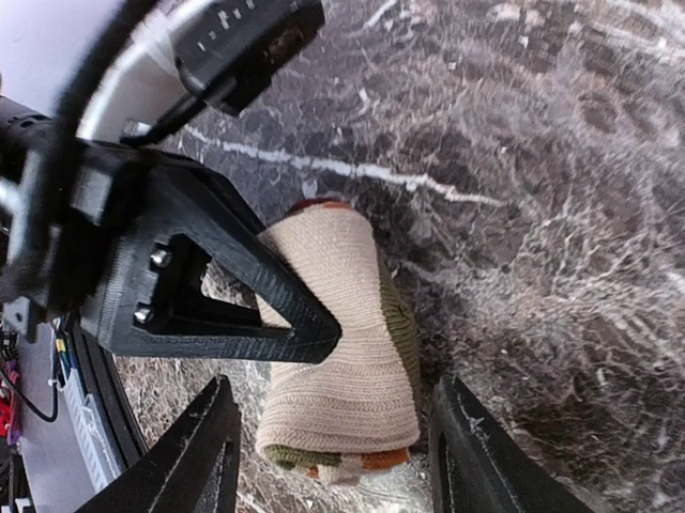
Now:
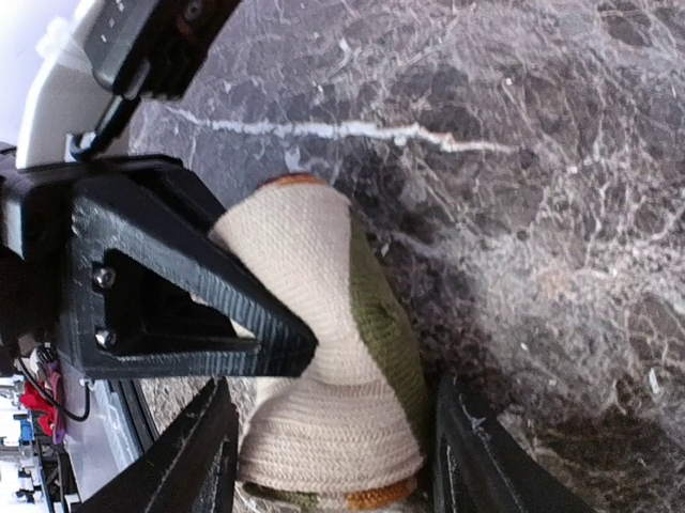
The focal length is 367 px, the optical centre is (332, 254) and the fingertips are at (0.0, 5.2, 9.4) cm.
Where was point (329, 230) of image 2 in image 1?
[364, 246]
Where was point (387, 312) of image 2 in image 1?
[404, 313]
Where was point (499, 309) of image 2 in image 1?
[485, 323]
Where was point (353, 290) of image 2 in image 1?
[382, 292]
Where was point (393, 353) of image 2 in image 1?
[407, 342]
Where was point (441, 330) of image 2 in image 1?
[439, 339]
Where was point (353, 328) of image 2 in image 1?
[382, 320]
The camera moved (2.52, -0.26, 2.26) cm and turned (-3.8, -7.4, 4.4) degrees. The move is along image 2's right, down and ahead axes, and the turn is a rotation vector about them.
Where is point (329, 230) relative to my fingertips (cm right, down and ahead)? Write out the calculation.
Match in image 1: (364, 246)
Lens distortion: small
With the camera's turn undone = (364, 246) rotated by (3.8, 7.4, -4.4) degrees = (411, 217)
Parallax in x = 411 - 329 = 82 px
Pixels from centre = 411 - 332 = 79 px
Depth = (focal length * move right - pixels from centre * move ahead) / parallax = (367 * 2.52 - 79 * 2.26) / 82 = (924.84 - 178.54) / 82 = 746.3 / 82 = 9.1 cm
Right of the camera = (x - centre x) * depth / focal length = (329 - 332) * 9.1 / 367 = -0.1 cm
Down from the camera = (y - centre y) * depth / focal length = (230 - 254) * 9.1 / 367 = -0.6 cm
Offset = (right, down, depth) - fingertips = (-0.1, -0.6, 9.1) - (0.0, 5.2, 9.4) = (-0.1, -5.8, -0.3) cm
Is that point where the fingertips would close? no
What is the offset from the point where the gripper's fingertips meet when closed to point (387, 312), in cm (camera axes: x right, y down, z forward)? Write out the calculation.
Match in image 1: (404, 313)
Lens distortion: small
With the camera's turn undone = (404, 313) rotated by (3.8, 7.4, -4.4) degrees = (458, 282)
Parallax in x = 458 - 387 = 71 px
Pixels from centre = 458 - 332 = 126 px
Depth = (focal length * move right - pixels from centre * move ahead) / parallax = (367 * 2.52 - 126 * 2.26) / 71 = (924.84 - 284.76) / 71 = 640.08 / 71 = 9.0 cm
Right of the camera = (x - centre x) * depth / focal length = (387 - 332) * 9.0 / 367 = 1.3 cm
Down from the camera = (y - centre y) * depth / focal length = (312 - 254) * 9.0 / 367 = 1.4 cm
Offset = (right, down, depth) - fingertips = (1.3, 1.4, 9.0) - (0.0, 5.2, 9.4) = (1.3, -3.8, -0.4) cm
Is that point where the fingertips would close? no
